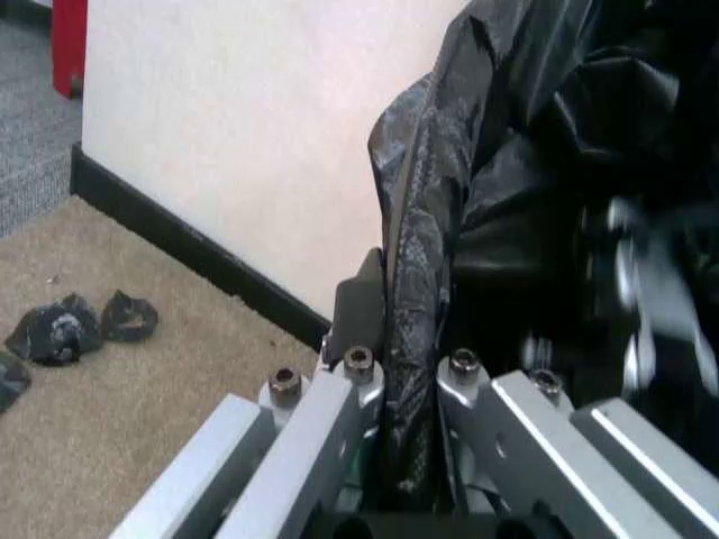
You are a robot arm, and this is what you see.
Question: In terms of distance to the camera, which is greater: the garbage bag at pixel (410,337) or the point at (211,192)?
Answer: Looks like the point at (211,192).

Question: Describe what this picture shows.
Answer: A metal gripper is at a crumpled black plastic bag beside a pale wall with a dark baseboard, with a few dark scraps lying on the tan carpet to the left.

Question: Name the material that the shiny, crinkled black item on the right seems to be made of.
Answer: Thin plastic

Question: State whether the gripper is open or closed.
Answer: The gripper is mostly closed, with black plastic between its jaws.

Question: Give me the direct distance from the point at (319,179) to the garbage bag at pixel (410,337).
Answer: roughly 40.6 cm

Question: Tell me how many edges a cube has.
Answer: A cube has 12 edges.

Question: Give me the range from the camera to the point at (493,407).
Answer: Somewhere near 7.7 cm.

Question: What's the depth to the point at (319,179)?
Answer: It's roughly 47.9 cm from the lens.

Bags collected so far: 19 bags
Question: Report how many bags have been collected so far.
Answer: So far, 19 bags have been collected.

